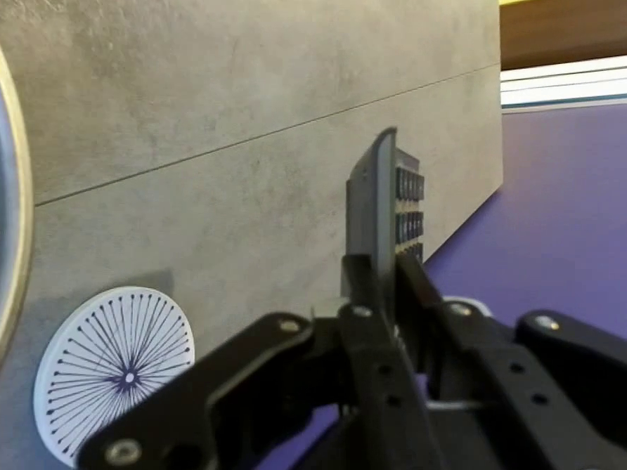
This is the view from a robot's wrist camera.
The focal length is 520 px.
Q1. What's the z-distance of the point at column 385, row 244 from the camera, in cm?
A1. ~15.8 cm

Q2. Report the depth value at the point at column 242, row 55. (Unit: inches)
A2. ~14.2 in

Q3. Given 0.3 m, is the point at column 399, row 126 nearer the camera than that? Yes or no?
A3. No

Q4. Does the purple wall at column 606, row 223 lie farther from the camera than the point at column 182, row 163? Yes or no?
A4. Yes

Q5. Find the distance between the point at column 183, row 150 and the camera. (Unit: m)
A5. ~0.322 m

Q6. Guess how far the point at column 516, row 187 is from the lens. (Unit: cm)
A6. ~97.4 cm

